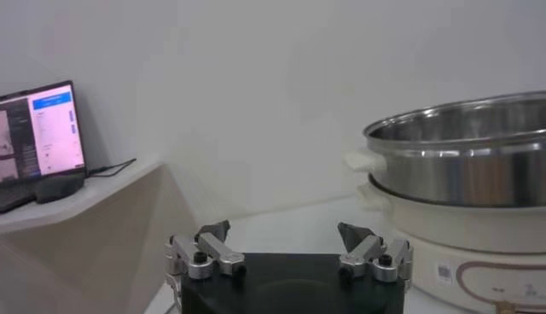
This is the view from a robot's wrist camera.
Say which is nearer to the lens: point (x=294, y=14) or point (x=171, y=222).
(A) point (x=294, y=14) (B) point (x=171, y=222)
A
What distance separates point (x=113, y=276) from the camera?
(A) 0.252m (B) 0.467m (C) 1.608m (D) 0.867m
D
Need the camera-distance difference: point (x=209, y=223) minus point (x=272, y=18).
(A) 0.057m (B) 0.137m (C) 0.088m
B
